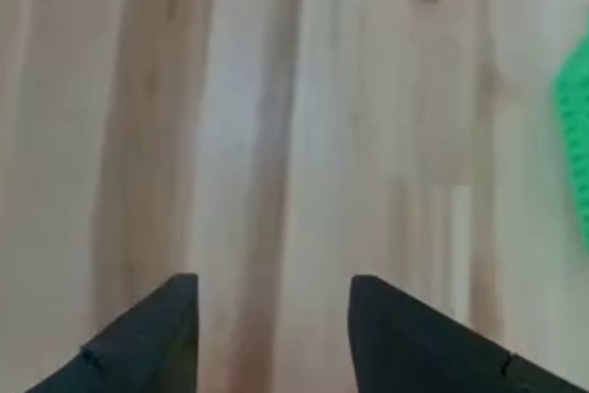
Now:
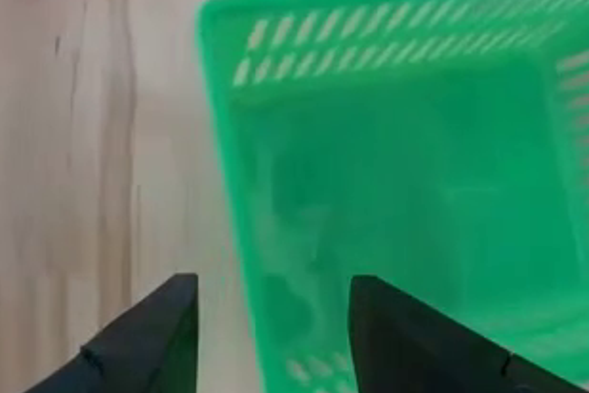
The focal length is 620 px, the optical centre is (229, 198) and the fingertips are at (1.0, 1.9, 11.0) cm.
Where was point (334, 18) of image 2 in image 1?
out of view
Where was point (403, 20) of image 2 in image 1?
out of view
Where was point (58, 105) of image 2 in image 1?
[449, 78]
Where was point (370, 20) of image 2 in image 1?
out of view
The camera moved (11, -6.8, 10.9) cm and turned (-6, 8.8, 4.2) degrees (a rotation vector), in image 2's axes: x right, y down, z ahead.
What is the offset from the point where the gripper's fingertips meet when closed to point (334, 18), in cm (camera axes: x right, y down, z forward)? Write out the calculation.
Match in image 1: out of view, so can't triangulate
Estimated depth ≈ 16.8 cm
Right of the camera = (x − centre x) × depth ÷ focal length = (334 − 229) × 16.8 ÷ 620 = 2.8 cm
Down from the camera = (y − centre y) × depth ÷ focal length = (18 − 198) × 16.8 ÷ 620 = -4.9 cm
Offset = (right, down, depth) − fingertips = (2.8, -4.9, 16.8) − (1.0, 1.9, 11.0) = (1.8, -6.8, 5.8) cm
Between the fingers? no
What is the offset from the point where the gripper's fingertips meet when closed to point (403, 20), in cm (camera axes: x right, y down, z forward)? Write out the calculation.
Match in image 1: out of view, so can't triangulate
Estimated depth ≈ 17.9 cm
Right of the camera = (x − centre x) × depth ÷ focal length = (403 − 229) × 17.9 ÷ 620 = 5.0 cm
Down from the camera = (y − centre y) × depth ÷ focal length = (20 − 198) × 17.9 ÷ 620 = -5.1 cm
Offset = (right, down, depth) − fingertips = (5.0, -5.1, 17.9) − (1.0, 1.9, 11.0) = (4.0, -7.0, 6.9) cm
Between the fingers? no
